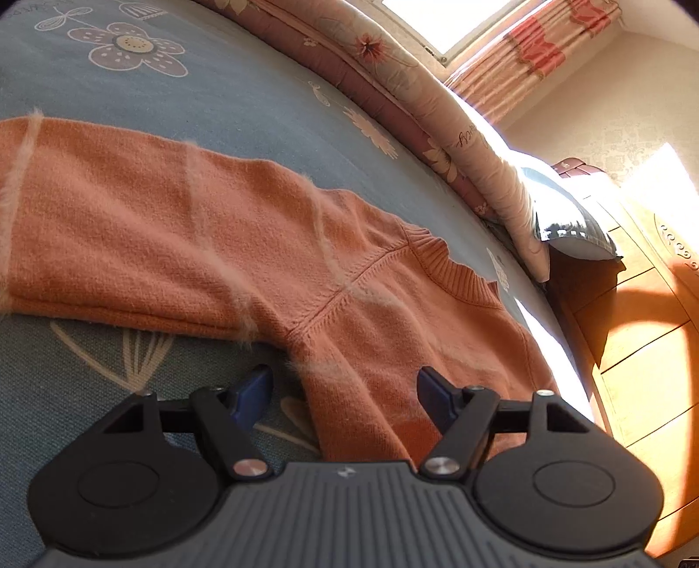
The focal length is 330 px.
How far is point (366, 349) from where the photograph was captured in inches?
8.21

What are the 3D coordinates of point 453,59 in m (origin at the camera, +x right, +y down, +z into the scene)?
(0.779, -1.707, 1.814)

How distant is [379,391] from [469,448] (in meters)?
0.13

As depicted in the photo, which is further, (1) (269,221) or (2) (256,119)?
(2) (256,119)

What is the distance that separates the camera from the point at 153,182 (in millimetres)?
152

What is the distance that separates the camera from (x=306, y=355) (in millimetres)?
153

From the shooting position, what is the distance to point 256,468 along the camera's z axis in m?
0.06

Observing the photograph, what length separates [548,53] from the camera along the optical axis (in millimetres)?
1475

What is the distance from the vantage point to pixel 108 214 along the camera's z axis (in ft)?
0.40

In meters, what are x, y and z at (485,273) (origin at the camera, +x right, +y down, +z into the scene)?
(0.252, -0.040, 0.551)

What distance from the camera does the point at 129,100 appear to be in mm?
183

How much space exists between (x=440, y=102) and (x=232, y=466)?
2.773 ft

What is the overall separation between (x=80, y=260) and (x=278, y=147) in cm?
23.9

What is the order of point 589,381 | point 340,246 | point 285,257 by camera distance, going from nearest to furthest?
1. point 285,257
2. point 340,246
3. point 589,381

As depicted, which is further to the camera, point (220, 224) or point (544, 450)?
point (220, 224)

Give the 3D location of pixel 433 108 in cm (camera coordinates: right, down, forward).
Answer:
(21.6, -45.9, 68.8)

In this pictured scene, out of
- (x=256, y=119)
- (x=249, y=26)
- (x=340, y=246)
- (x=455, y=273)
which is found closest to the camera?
(x=340, y=246)

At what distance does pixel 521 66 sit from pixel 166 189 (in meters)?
2.51

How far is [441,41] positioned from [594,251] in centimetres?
190.4

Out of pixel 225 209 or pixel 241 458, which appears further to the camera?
pixel 225 209

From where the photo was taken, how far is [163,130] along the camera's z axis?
193 mm

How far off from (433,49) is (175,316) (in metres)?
2.51

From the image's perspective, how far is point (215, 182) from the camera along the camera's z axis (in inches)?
7.49
